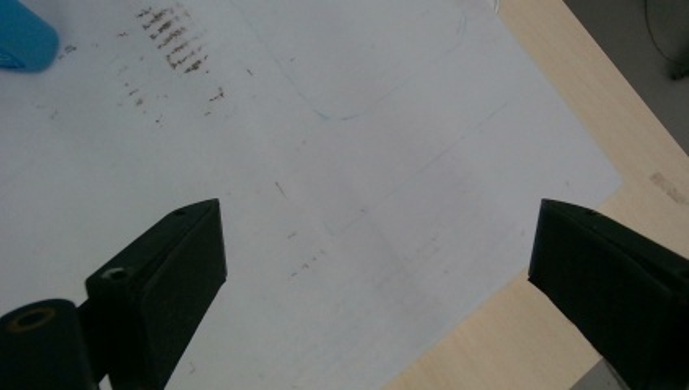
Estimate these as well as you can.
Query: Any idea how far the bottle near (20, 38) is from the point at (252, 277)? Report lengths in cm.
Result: 24.6 centimeters
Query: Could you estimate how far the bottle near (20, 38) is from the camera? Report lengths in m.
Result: 0.258 meters
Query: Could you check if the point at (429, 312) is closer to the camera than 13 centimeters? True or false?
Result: False
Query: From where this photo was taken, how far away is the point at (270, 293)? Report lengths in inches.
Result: 11.2 inches
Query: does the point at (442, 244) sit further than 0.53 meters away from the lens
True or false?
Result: False
